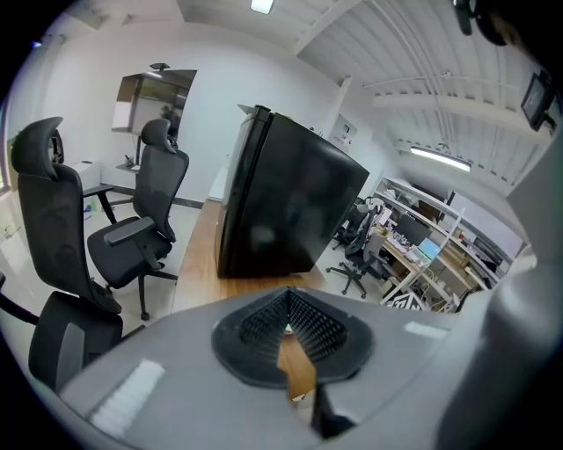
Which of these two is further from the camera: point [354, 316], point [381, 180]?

point [381, 180]

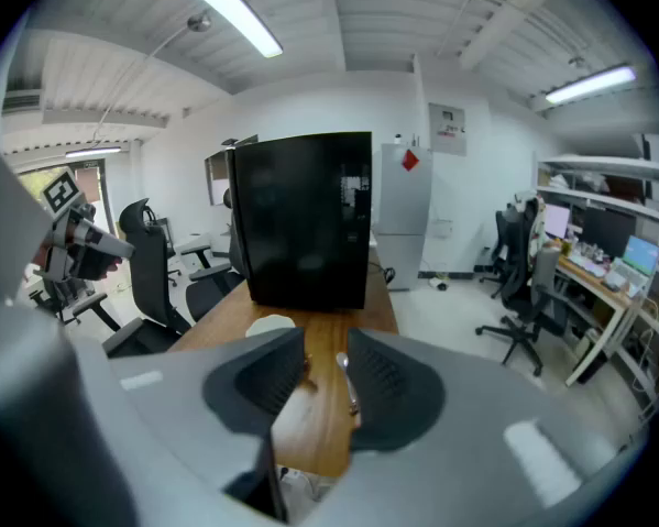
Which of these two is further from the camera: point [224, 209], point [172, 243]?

point [172, 243]

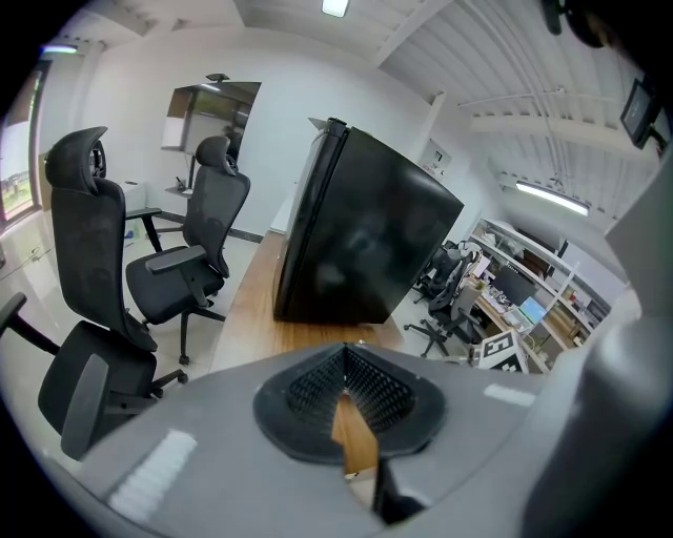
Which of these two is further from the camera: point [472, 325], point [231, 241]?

point [231, 241]

